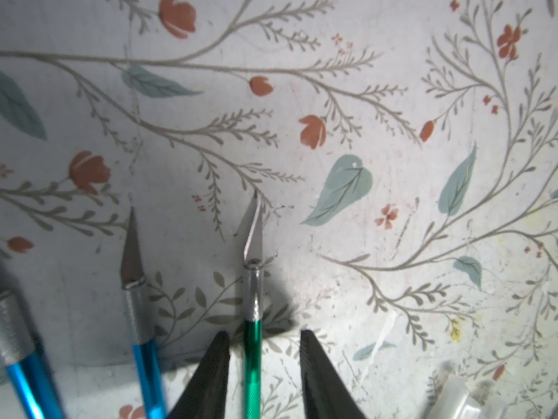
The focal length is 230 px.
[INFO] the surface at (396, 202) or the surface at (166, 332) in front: the surface at (166, 332)
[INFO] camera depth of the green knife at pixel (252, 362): 9.6 cm
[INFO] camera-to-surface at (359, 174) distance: 9.9 cm
